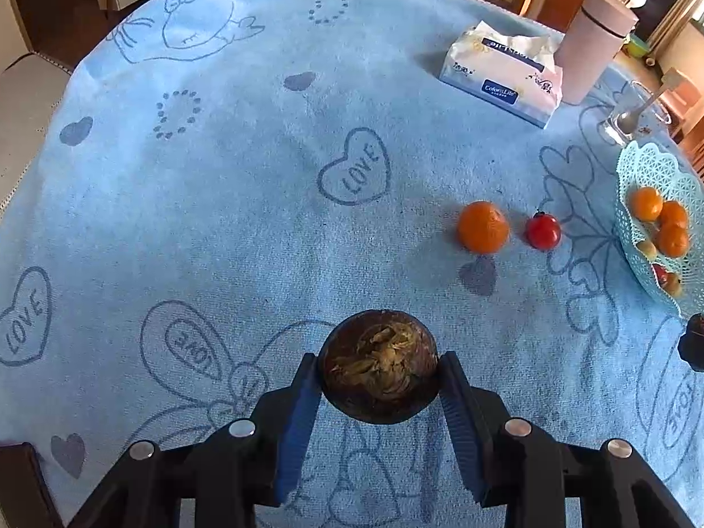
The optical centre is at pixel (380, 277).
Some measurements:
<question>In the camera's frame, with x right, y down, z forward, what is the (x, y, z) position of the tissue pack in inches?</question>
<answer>[5.3, -8.0, 11.7]</answer>
